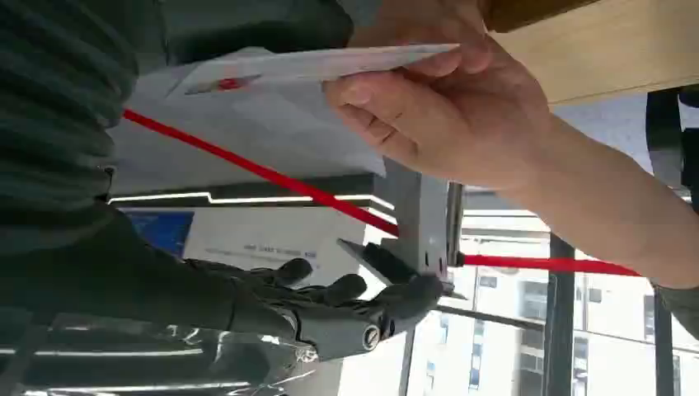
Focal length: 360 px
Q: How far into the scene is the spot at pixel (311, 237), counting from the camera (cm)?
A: The depth is 355.4 cm.
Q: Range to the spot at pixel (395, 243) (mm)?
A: Close to 1245 mm.
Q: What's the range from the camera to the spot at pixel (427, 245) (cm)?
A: Depth: 123.8 cm.
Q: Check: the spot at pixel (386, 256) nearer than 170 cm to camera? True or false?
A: True.
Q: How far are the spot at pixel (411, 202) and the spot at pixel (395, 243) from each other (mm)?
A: 155 mm
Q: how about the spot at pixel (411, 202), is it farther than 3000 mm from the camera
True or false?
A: False.
